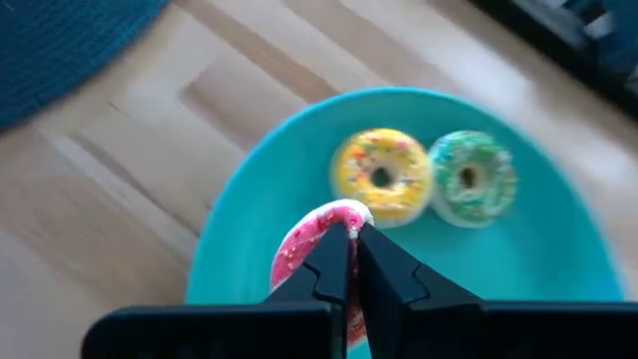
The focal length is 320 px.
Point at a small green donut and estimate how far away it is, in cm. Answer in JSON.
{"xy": [475, 178], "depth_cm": 16.0}
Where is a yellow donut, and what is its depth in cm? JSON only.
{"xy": [382, 166], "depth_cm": 15.0}
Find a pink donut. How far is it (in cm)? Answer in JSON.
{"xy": [346, 210], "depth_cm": 10.7}
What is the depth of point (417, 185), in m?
0.146
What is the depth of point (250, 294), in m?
0.134
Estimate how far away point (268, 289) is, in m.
0.138
